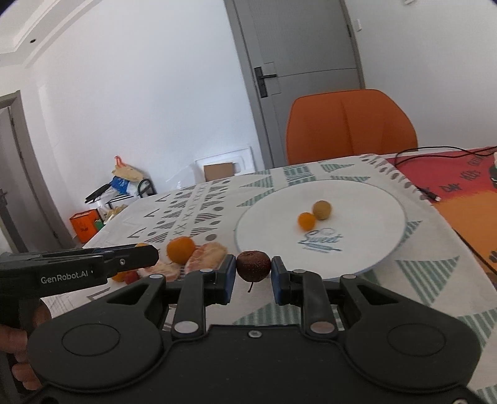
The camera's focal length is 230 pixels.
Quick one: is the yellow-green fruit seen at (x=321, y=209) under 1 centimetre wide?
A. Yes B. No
B. No

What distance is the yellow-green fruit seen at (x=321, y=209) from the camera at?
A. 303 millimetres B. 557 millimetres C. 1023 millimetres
A. 303 millimetres

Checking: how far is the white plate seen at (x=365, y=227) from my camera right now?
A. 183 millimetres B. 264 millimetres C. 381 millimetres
B. 264 millimetres

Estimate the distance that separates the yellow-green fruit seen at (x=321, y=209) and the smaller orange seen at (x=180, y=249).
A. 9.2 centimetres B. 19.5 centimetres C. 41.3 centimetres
B. 19.5 centimetres

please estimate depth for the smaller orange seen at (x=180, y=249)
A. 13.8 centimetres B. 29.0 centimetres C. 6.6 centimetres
B. 29.0 centimetres

